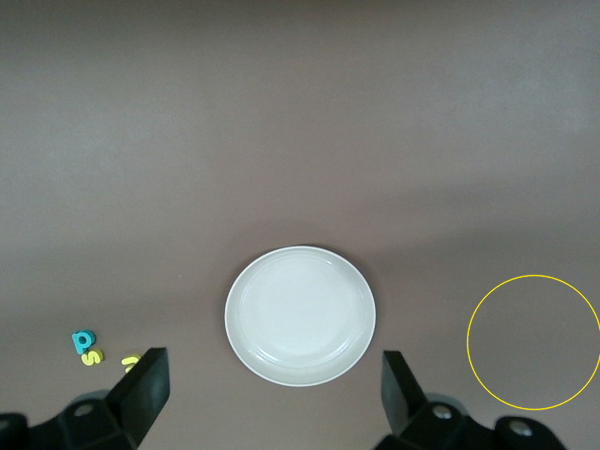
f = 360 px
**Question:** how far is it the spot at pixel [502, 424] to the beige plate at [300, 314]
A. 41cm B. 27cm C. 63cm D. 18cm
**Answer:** A

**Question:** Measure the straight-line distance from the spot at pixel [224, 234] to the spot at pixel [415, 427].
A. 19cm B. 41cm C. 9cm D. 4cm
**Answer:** B

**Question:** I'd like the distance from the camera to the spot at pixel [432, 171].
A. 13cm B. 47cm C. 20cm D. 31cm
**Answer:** B

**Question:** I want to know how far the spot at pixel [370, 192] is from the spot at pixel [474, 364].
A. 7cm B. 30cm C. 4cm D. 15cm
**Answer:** B

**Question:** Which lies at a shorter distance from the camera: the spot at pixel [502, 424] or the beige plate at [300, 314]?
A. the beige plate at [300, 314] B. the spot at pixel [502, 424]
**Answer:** B

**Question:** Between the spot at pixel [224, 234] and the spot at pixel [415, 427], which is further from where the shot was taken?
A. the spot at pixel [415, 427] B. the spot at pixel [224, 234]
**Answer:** B

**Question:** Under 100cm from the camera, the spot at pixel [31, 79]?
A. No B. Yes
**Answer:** B

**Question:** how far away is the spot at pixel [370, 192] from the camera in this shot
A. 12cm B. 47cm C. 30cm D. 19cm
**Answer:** B

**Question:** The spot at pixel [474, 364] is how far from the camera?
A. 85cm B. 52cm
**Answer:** B

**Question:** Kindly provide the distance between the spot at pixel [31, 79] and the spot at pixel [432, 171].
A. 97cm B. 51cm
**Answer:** B

